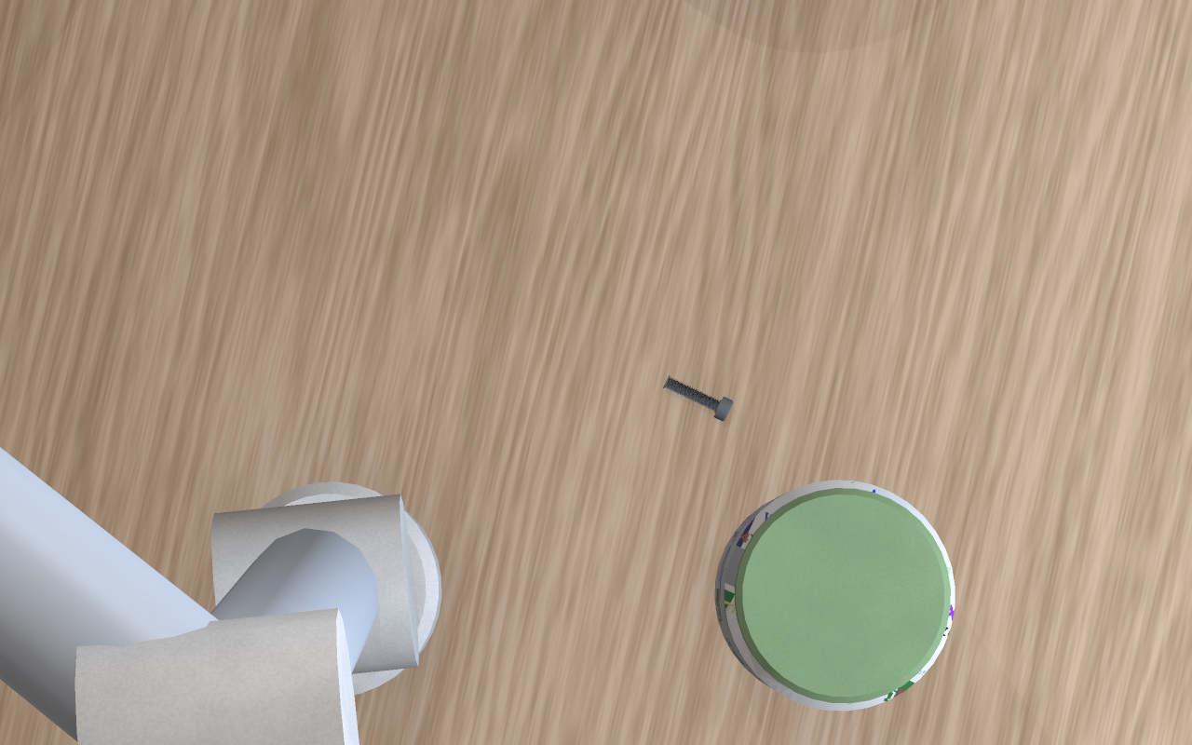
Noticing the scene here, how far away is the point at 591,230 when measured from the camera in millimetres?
1437

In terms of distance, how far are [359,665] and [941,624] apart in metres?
0.179

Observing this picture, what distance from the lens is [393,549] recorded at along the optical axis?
4.282 feet

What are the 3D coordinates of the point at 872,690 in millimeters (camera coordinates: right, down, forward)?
(83, 95, 1285)

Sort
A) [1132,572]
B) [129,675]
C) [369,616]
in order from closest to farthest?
[129,675]
[369,616]
[1132,572]

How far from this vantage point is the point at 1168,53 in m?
1.440

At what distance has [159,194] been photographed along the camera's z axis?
56.62 inches

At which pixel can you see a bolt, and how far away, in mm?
(698, 397), 1429 mm

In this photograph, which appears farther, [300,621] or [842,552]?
[842,552]

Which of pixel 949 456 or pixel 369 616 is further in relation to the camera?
pixel 949 456

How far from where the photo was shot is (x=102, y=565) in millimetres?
965

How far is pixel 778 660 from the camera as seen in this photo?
4.216ft

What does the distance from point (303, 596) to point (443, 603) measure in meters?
0.317

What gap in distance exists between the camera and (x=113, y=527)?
56.41 inches

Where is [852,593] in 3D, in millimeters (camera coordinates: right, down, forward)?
(77, 66, 1286)

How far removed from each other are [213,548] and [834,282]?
0.818 feet

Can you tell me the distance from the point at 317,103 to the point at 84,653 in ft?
1.676

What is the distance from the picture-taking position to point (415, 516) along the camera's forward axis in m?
1.433
